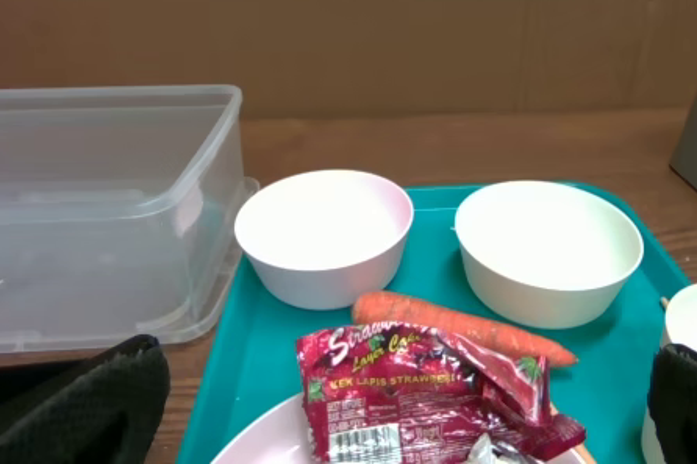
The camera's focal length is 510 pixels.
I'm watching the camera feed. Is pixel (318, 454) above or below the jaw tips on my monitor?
Below
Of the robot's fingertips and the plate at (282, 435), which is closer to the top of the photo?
The robot's fingertips
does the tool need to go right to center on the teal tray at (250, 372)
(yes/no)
No
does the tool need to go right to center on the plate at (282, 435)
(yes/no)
No
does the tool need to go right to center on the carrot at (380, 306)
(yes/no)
No
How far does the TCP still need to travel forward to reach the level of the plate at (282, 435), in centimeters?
9.4
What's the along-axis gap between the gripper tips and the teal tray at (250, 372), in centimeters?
14.3
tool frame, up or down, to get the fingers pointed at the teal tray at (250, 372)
down
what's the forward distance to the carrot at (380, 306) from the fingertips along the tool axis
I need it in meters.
0.166
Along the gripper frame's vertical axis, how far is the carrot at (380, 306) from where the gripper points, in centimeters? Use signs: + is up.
-12.5
